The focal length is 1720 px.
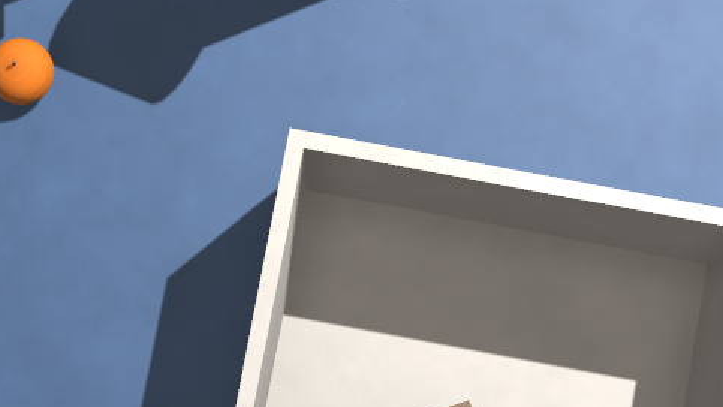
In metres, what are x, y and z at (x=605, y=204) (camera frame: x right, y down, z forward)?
(0.193, 0.001, 1.360)

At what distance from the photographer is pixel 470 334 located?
1559mm

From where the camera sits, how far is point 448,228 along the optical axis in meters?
1.573

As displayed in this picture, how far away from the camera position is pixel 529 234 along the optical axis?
61.95 inches

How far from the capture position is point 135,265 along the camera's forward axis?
5.137 ft

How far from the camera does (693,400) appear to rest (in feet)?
4.968

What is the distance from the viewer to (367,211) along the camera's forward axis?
1574 mm

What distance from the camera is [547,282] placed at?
61.70 inches

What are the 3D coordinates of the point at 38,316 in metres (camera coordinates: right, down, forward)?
(-0.294, 0.103, 1.558)

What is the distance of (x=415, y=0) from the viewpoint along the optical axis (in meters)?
1.607

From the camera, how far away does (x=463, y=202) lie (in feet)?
4.863
